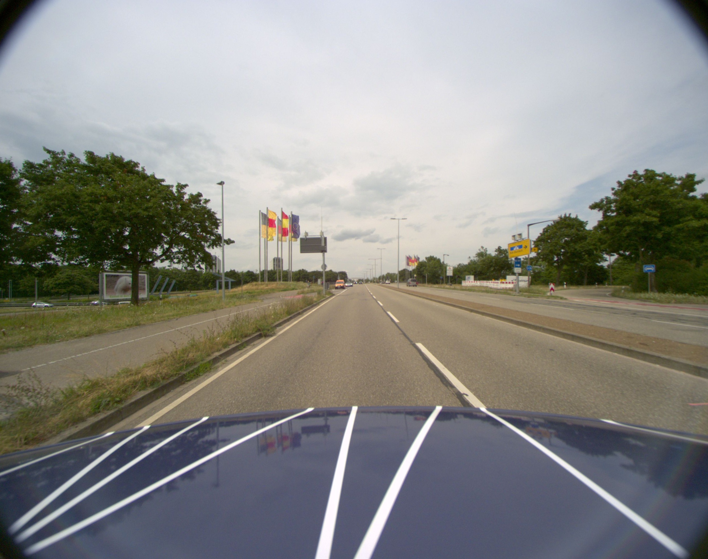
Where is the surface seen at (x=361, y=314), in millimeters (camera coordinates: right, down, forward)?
(282, 1543, 11879)

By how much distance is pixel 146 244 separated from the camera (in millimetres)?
18876

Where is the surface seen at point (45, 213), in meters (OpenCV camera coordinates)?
(-19.88, -4.41, 15.93)

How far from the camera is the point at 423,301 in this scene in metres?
17.0

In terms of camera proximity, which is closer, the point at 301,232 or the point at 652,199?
the point at 652,199

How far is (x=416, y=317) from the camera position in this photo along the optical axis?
34.9 ft

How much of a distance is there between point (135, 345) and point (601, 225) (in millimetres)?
33987

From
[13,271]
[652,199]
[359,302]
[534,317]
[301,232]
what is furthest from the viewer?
[301,232]

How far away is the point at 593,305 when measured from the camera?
49.5ft

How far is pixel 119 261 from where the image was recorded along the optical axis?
2137 cm

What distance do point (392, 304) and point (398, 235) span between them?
21948 mm

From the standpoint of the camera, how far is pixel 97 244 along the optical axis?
17.1 meters

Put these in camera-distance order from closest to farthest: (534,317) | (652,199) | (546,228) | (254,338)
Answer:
(254,338) < (534,317) < (652,199) < (546,228)

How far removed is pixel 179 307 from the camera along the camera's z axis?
15186 millimetres

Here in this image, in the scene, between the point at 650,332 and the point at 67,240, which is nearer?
the point at 650,332

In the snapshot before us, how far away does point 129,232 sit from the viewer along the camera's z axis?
22.0 metres

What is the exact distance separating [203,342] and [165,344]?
0.91 meters

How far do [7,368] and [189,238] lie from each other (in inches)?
1010

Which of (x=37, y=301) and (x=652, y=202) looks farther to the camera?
(x=37, y=301)

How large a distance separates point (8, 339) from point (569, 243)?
63.0 m

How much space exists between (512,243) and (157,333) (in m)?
26.2

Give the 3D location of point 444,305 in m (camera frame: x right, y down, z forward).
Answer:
(4.92, 1.27, 13.76)

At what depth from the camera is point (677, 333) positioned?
6.94 meters
